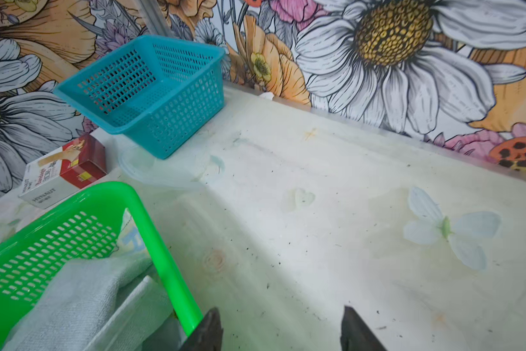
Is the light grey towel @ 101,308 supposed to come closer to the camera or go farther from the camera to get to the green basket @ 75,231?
Farther
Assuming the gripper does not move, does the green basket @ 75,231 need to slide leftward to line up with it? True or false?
False
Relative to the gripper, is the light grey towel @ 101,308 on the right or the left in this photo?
Left
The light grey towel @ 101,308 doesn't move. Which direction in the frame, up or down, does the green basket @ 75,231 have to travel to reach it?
Down
